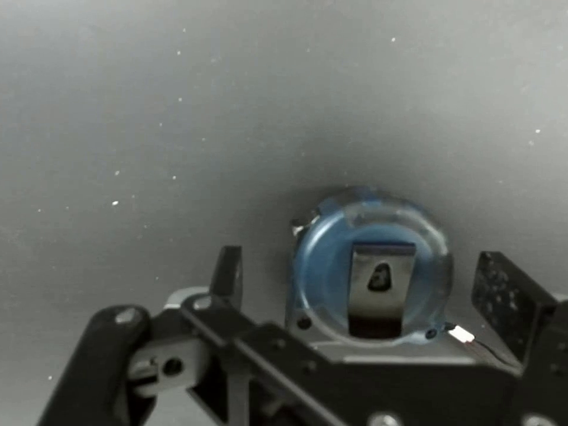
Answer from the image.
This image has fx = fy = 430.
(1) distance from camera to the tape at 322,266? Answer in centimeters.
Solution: Roughly 16.0cm
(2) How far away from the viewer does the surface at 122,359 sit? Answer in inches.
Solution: Roughly 3.6in
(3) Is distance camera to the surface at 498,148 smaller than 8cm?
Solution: No
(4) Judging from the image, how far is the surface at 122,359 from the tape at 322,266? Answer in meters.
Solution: Roughly 0.085m
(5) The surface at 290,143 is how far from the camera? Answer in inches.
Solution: Roughly 7.0in
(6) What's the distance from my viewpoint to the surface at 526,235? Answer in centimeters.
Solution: Roughly 18.8cm
